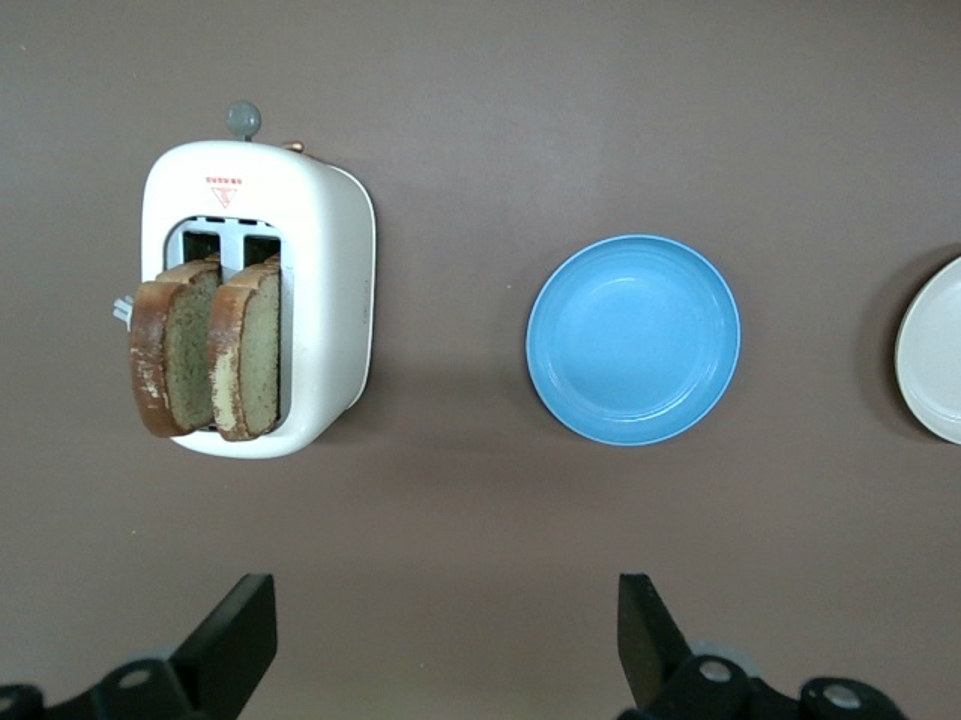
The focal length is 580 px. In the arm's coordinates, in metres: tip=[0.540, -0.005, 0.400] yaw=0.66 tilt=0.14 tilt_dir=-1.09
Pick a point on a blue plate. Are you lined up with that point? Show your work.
Blue plate: at (635, 326)
Spot straight below the gripper: (485, 335)
Gap right in the image ≈ 0.144 m
Gap up in the image ≈ 0.007 m
Image right, in the arm's axes = (cos(yaw), sin(yaw)) = (cos(0.66), sin(0.66)) = (0.790, 0.613)
Image up, in the arm's axes = (-sin(yaw), cos(yaw)) = (-0.613, 0.790)
Move = gap right × image right + gap up × image up = 0.144 × (0.790, 0.613) + 0.007 × (-0.613, 0.790) = (0.109, 0.094) m
Target = tip + move = (0.540, -0.005) + (0.109, 0.094) = (0.649, 0.089) m
Distance to move = √(0.109² + 0.094²) = 0.144 m
Lined up (within 0.02 m)? 0.144 ≥ 0.02, so no
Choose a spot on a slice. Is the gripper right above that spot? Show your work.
Slice: at (171, 303)
Spot straight below the gripper: (485, 335)
Gap right in the image ≈ -0.178 m
Gap up in the image ≈ 0.061 m
Image right, in the arm's axes = (cos(yaw), sin(yaw)) = (cos(0.66), sin(0.66)) = (0.790, 0.613)
Image up, in the arm's axes = (-sin(yaw), cos(yaw)) = (-0.613, 0.790)
Move = gap right × image right + gap up × image up = -0.178 × (0.790, 0.613) + 0.061 × (-0.613, 0.790) = (-0.178, -0.061) m
Target = tip + move = (0.540, -0.005) + (-0.178, -0.061) = (0.362, -0.066) m
Distance to move = √((-0.178)² + (-0.061)²) = 0.188 m
Lined up (within 0.02 m)? 0.188 ≥ 0.02, so no
